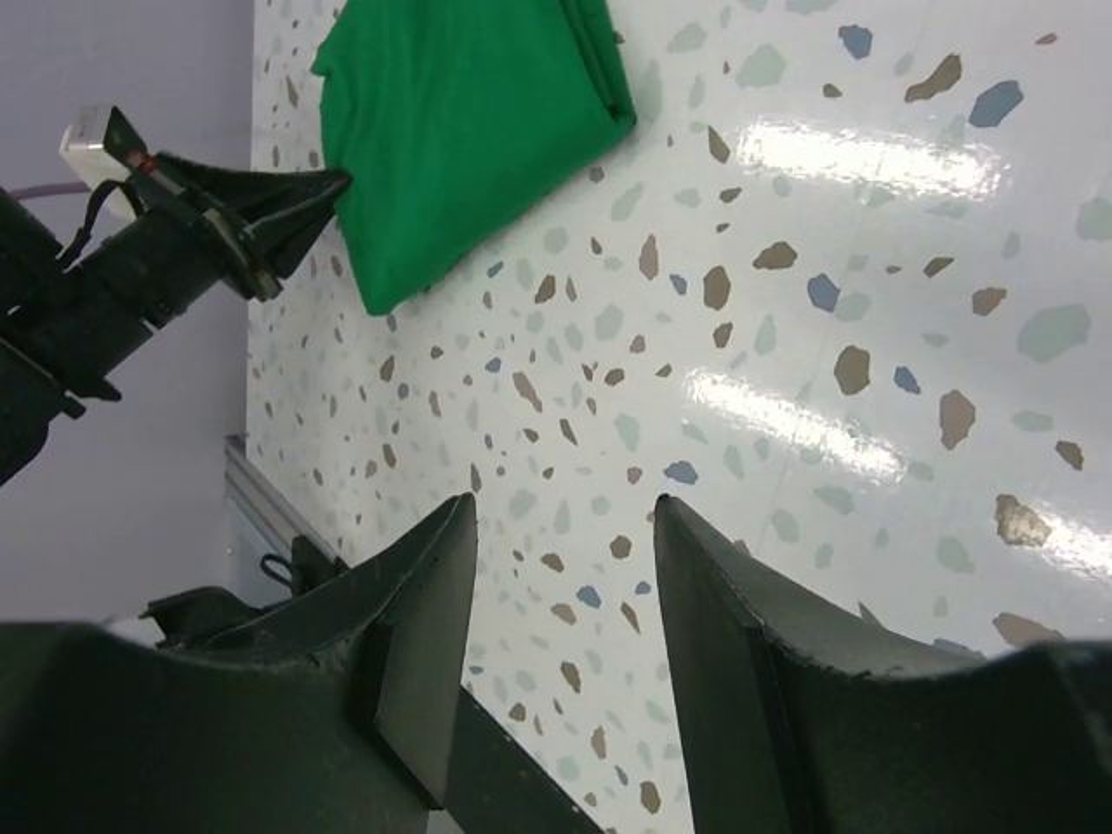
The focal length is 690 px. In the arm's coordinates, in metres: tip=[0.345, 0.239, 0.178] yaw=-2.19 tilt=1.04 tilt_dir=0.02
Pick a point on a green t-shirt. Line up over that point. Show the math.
Green t-shirt: at (464, 105)
Going straight down, the gripper lands at: (869, 440)
Offset right in the image ≈ -0.197 m
Offset up in the image ≈ 0.161 m
Image right, in the arm's axes = (cos(yaw), sin(yaw)) = (cos(-2.19), sin(-2.19)) = (-0.580, -0.814)
Image up, in the arm's axes = (-sin(yaw), cos(yaw)) = (0.814, -0.580)
Move = offset right × image right + offset up × image up = -0.197 × (-0.580, -0.814) + 0.161 × (0.814, -0.580) = (0.245, 0.067) m
New position = tip + move = (0.345, 0.239) + (0.245, 0.067) = (0.590, 0.306) m
Distance to move = √(0.245² + 0.067²) = 0.254 m
Lined up before moving (within 0.02 m)? 0.254 ≥ 0.02, so no
